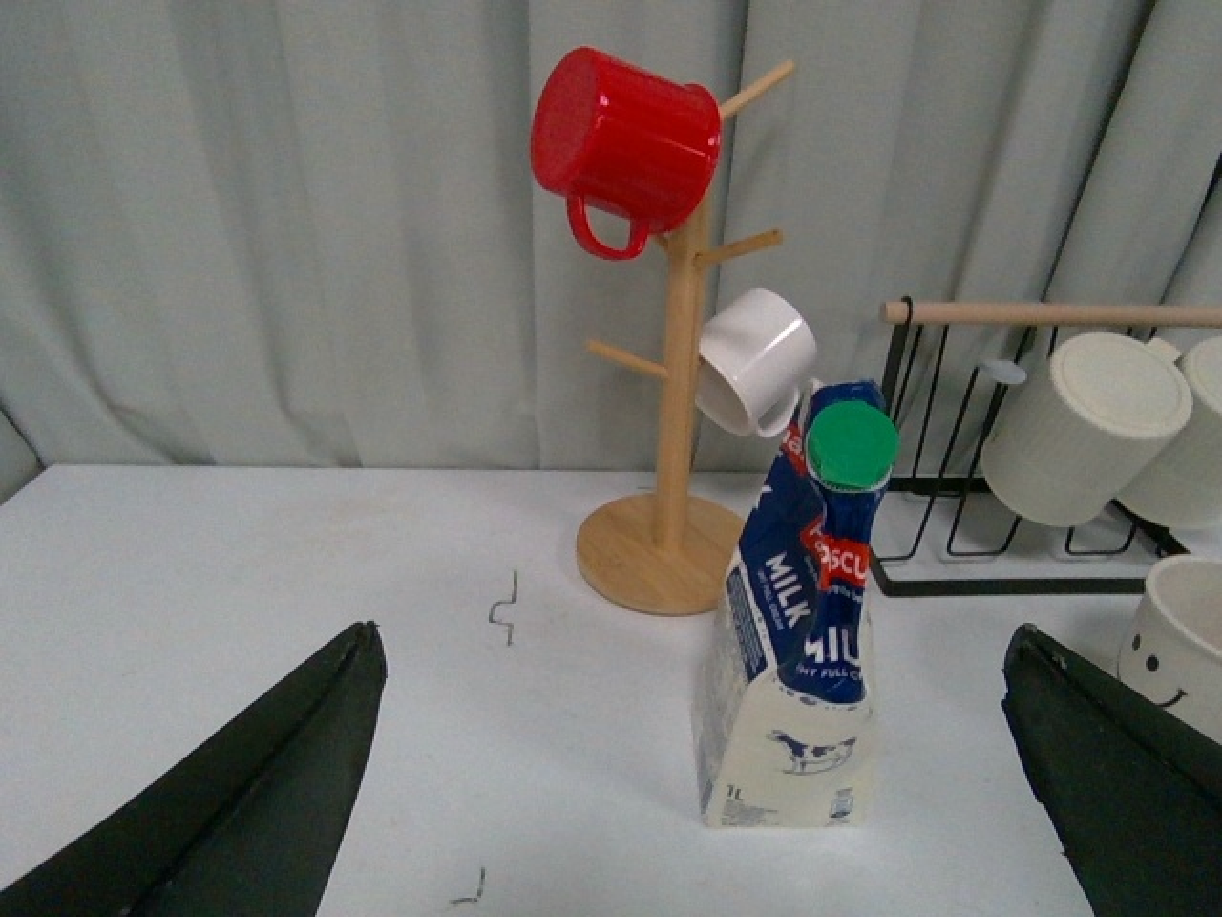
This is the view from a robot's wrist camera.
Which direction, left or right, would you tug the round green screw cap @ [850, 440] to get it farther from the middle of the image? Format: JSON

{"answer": "right"}

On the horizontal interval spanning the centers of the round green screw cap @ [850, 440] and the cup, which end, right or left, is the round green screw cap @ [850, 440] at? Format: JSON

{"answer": "right"}

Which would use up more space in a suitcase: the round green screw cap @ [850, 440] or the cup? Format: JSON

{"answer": "the cup"}

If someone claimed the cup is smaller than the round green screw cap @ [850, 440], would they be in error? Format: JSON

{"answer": "yes"}

